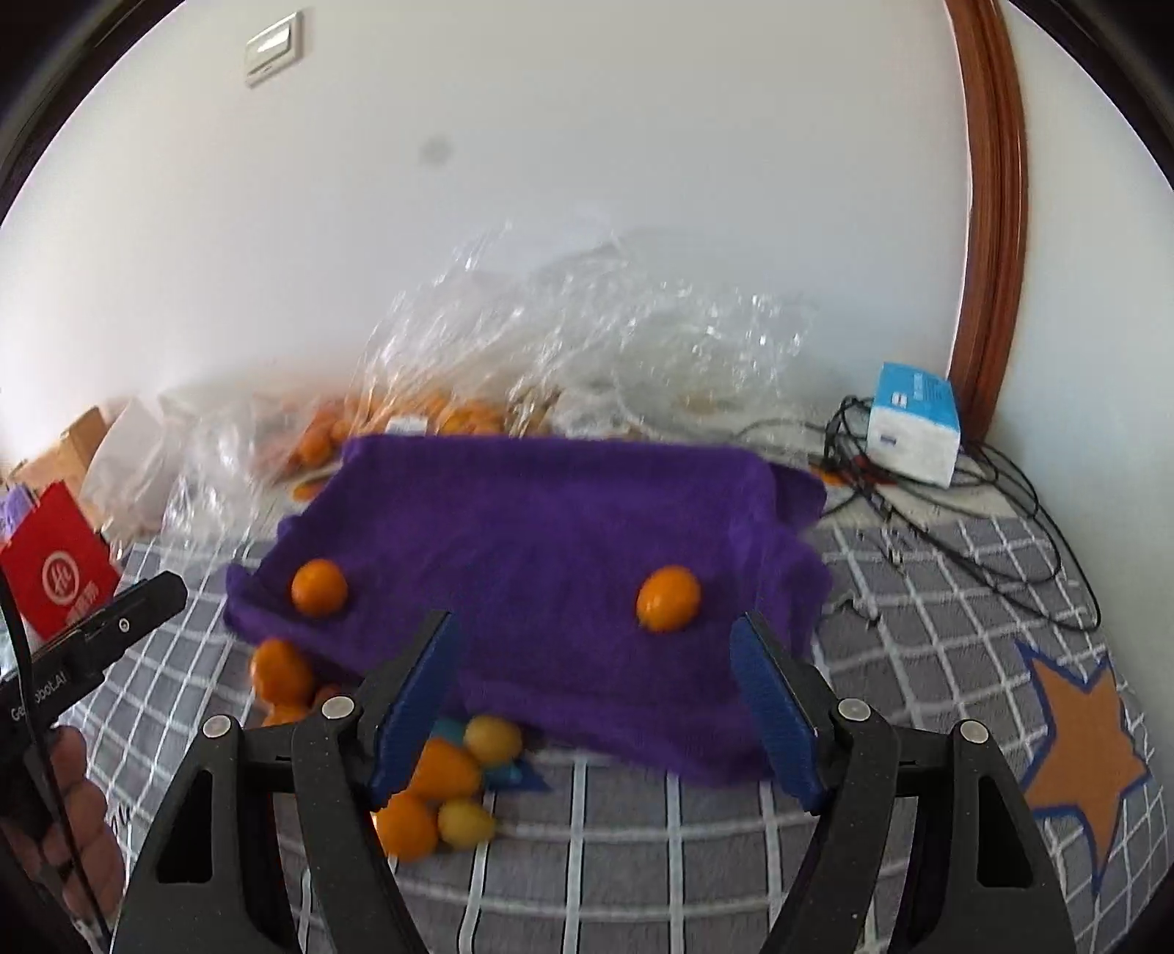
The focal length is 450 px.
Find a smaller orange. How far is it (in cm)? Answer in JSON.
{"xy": [670, 594], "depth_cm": 22.9}
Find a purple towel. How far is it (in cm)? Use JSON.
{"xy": [540, 541], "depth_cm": 30.3}
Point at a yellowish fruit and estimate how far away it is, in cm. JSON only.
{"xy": [491, 740], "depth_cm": 18.0}
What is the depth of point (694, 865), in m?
0.142
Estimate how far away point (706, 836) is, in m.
0.152
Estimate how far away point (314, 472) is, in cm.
40.9
